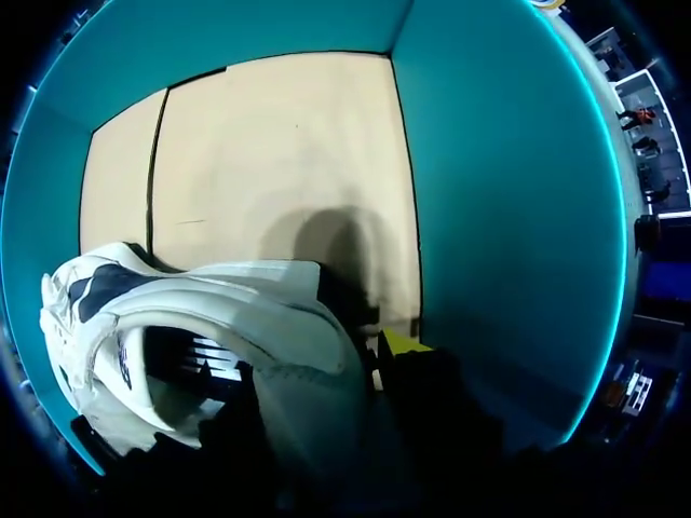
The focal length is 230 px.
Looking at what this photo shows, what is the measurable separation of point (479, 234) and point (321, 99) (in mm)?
143

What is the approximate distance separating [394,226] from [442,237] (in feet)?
0.130

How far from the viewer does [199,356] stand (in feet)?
0.303

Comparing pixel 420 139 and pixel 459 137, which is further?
pixel 420 139

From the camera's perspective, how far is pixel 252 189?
143 millimetres

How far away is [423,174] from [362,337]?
0.119m

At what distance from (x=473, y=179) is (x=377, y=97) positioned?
0.112 meters

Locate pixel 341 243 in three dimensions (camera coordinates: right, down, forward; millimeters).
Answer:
(-6, -3, 152)

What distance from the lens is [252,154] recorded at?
0.465ft

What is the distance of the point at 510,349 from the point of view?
2.69 inches

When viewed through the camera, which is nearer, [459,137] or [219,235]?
[459,137]

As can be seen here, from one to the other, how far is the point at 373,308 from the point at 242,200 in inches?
4.61

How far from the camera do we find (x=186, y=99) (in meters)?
0.130

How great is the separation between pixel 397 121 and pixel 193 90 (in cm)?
18.2

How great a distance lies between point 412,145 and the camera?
14.3 centimetres

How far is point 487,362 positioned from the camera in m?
0.082

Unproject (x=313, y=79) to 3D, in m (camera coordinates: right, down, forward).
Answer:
(-0.029, -0.134, 0.143)

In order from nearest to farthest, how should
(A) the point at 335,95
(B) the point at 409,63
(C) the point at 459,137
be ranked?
1. (C) the point at 459,137
2. (B) the point at 409,63
3. (A) the point at 335,95

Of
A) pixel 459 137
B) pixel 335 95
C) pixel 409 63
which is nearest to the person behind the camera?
pixel 459 137

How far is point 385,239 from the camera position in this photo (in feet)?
0.508

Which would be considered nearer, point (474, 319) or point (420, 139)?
point (474, 319)

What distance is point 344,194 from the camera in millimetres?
151

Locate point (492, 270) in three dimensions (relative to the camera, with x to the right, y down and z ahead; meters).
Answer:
(0.059, 0.009, 0.082)
